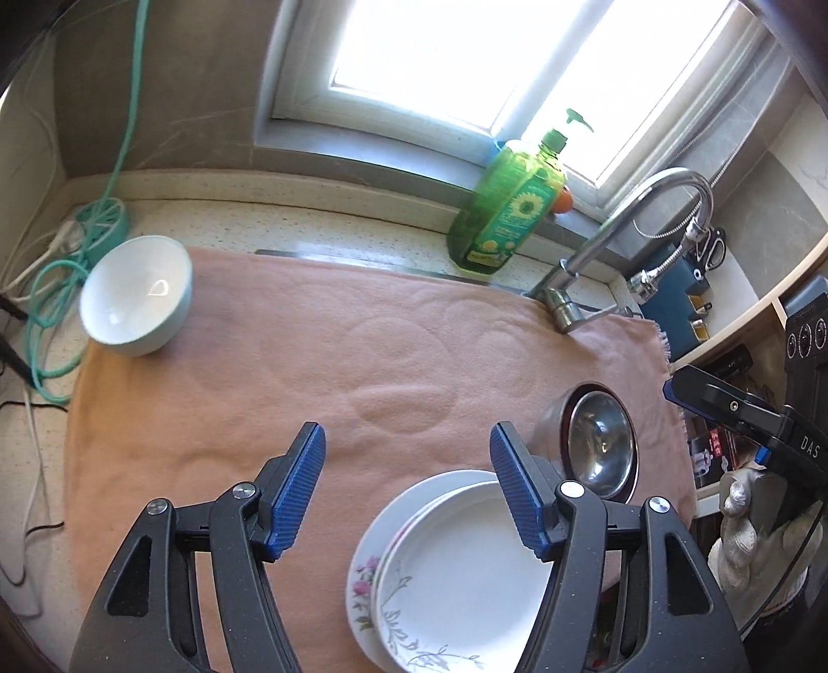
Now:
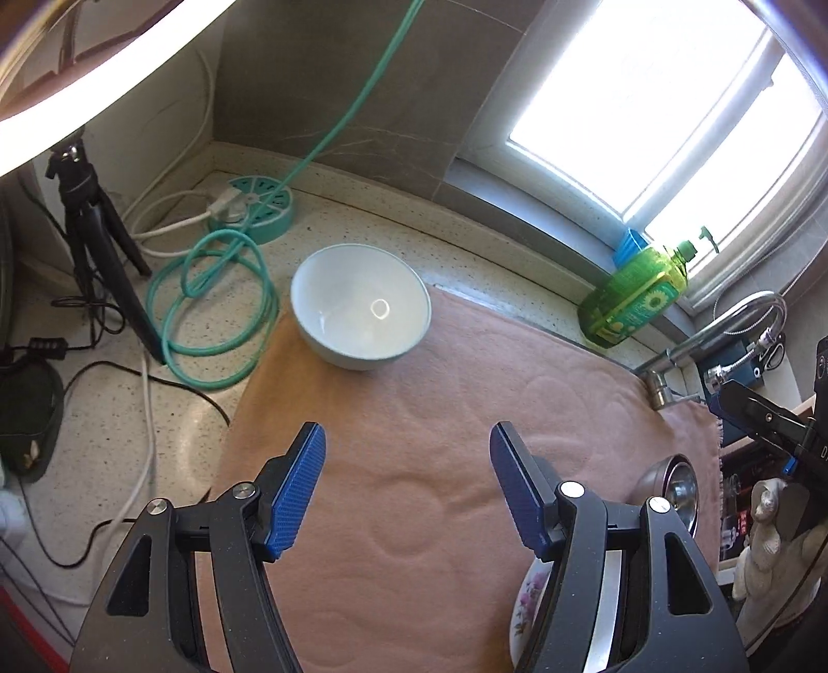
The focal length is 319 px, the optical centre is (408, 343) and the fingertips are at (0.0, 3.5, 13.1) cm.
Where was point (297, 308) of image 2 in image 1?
[84, 315]
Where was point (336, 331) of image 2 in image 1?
[130, 323]
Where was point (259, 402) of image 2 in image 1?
[83, 404]
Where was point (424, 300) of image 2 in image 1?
[185, 269]
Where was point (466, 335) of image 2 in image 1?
[270, 294]
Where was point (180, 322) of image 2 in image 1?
[47, 351]
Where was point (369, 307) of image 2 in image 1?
[149, 291]
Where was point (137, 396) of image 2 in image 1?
[27, 423]
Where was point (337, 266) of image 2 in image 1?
[123, 265]
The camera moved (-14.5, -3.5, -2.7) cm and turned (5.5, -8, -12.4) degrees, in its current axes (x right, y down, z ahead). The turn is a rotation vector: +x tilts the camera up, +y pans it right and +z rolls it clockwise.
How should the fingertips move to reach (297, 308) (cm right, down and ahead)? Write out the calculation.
In image 1: (84, 315)
Lens distortion: too large to triangulate
Estimated depth ≈ 21.3 cm
Right of the camera ≈ -7.8 cm
Down from the camera ≈ -2.5 cm
From the fingertips = (right, down, depth) − fingertips = (-7.8, -2.5, 21.3) − (0.0, 3.5, 13.1) = (-7.8, -6.0, 8.2) cm
Would the fingertips close on that exact spot? no
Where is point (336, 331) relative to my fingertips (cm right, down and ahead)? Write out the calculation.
In image 1: (130, 323)
Lens distortion: too large to triangulate
Estimated depth ≈ 26.1 cm
Right of the camera = (x − centre x) × depth ÷ focal length = (336 − 408) × 26.1 ÷ 319 = -5.9 cm
Down from the camera = (y − centre y) × depth ÷ focal length = (331 − 343) × 26.1 ÷ 319 = -1.0 cm
From the fingertips = (right, down, depth) − fingertips = (-5.9, -1.0, 26.1) − (0.0, 3.5, 13.1) = (-5.9, -4.5, 13.0) cm
Would the fingertips close on that exact spot? no
